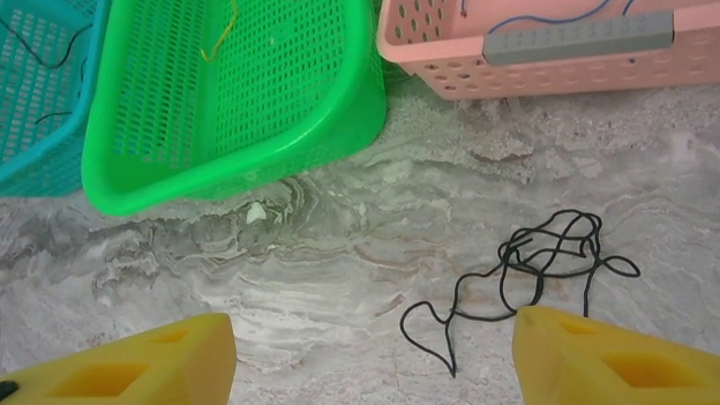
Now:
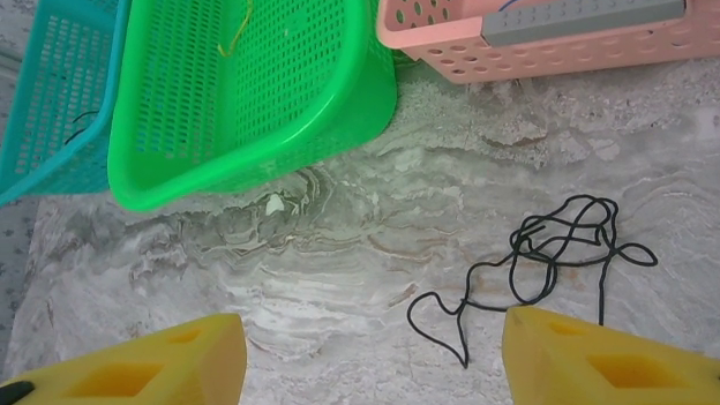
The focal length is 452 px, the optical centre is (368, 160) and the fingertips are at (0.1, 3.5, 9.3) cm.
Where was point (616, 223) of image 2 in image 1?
[600, 237]
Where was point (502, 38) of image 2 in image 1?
[501, 58]
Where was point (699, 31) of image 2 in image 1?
[678, 62]
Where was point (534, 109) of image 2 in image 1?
[521, 127]
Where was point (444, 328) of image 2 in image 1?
[432, 338]
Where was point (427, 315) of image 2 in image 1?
[414, 325]
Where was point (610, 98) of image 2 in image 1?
[593, 120]
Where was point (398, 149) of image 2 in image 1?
[386, 161]
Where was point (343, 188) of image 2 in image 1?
[329, 198]
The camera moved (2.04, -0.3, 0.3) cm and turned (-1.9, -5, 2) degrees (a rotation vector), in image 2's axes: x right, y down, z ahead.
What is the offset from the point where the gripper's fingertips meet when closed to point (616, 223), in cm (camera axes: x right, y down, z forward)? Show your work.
Same point in image 1: (600, 237)
Lens distortion: small
Corrected for the turn = (600, 237) rotated by (1.9, 5, -2) degrees = (653, 216)
Shift in x = 653 - 616 = 37 px
Pixels from centre = 653 - 368 = 285 px
Depth = (focal length * move right - pixels from centre * move ahead) / shift = (452 * 2.04 - 285 * 0.3) / 37 = (922.08 - 85.5) / 37 = 836.58 / 37 = 22.6 cm
Right of the camera = (x - centre x) * depth / focal length = (616 - 368) * 22.6 / 452 = 12.4 cm
Down from the camera = (y - centre y) * depth / focal length = (223 - 160) * 22.6 / 452 = 3.2 cm
Offset = (right, down, depth) - fingertips = (12.4, 3.2, 22.6) - (0.1, 3.5, 9.3) = (12.3, -0.3, 13.3) cm
Would closing now pinch that exact spot? no
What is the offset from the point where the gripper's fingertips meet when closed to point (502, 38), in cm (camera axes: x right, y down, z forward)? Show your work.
Same point in image 1: (501, 58)
Lens distortion: small
Corrected for the turn = (501, 58) rotated by (1.9, 5, -2) degrees = (542, 33)
Shift in x = 542 - 502 = 40 px
Pixels from centre = 542 - 368 = 174 px
Depth = (focal length * move right - pixels from centre * move ahead) / shift = (452 * 2.04 - 174 * 0.3) / 40 = (922.08 - 52.2) / 40 = 869.88 / 40 = 21.7 cm
Right of the camera = (x - centre x) * depth / focal length = (502 - 368) * 21.7 / 452 = 6.4 cm
Down from the camera = (y - centre y) * depth / focal length = (38 - 160) * 21.7 / 452 = -5.9 cm
Offset = (right, down, depth) - fingertips = (6.4, -5.9, 21.7) - (0.1, 3.5, 9.3) = (6.3, -9.4, 12.4) cm
Would closing now pinch that exact spot? no
